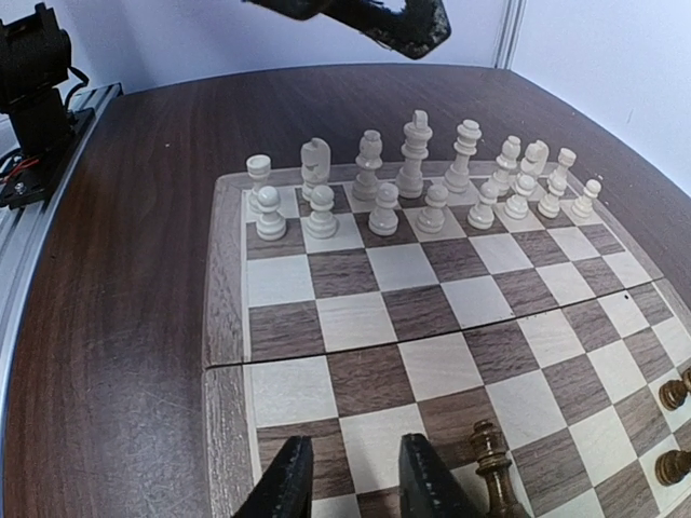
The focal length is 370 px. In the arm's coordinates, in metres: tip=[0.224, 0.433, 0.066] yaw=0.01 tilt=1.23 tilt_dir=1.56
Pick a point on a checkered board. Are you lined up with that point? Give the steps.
Checkered board: pixel (536, 324)
Spot straight below the gripper: (351, 473)
Offset right in the image ≈ 0.091 m
Offset up in the image ≈ 0.065 m
Image right, in the arm's axes = (cos(yaw), sin(yaw)) = (cos(0.01), sin(0.01)) = (1.000, 0.010)
Image up, in the arm's axes = (-sin(yaw), cos(yaw)) = (-0.010, 1.000)
Move = offset right × image right + offset up × image up = 0.091 × (1.000, 0.010) + 0.065 × (-0.010, 1.000) = (0.090, 0.066) m
New position = tip + move = (0.224, 0.433) + (0.090, 0.066) = (0.314, 0.499) m
Length of the move = √(0.090² + 0.066²) = 0.112 m
Lined up (within 0.02 m)? 0.112 ≥ 0.02, so no
